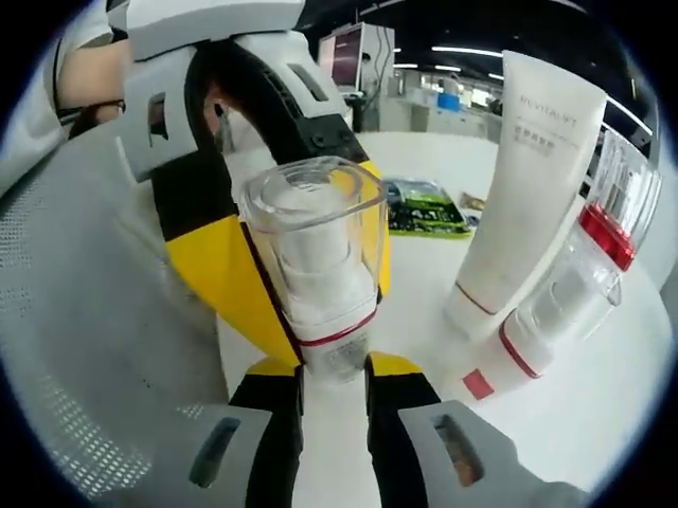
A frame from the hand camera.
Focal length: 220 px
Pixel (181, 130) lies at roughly 2 inches from the camera.
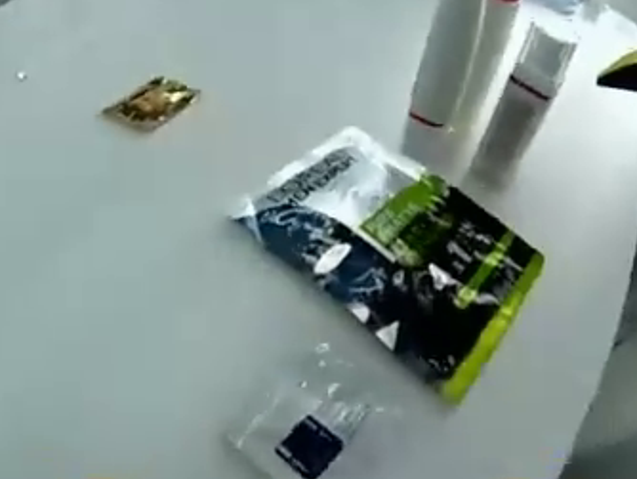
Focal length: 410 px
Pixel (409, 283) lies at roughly 8 inches from the camera.
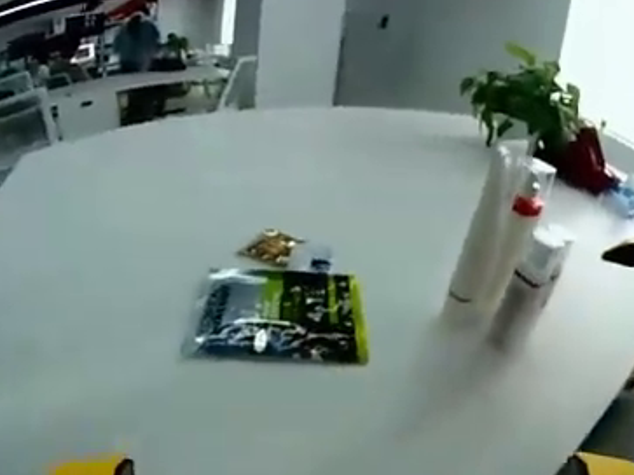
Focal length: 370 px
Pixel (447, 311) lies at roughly 14 inches from the camera.
